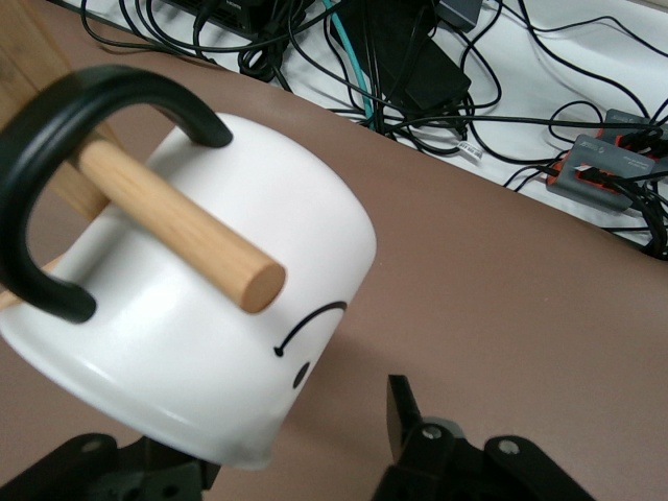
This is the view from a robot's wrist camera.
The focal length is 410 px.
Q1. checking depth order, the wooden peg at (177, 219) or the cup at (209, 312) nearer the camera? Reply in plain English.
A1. Comparing the wooden peg at (177, 219) with the cup at (209, 312), the nearer to the camera is the wooden peg.

